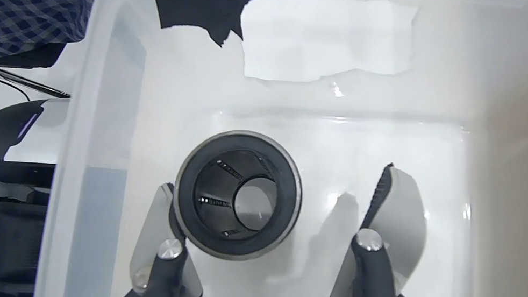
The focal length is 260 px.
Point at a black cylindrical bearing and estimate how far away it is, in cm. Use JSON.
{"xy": [257, 195], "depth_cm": 16.8}
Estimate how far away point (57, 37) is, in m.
0.35
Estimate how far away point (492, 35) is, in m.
0.09
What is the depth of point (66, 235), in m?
0.08
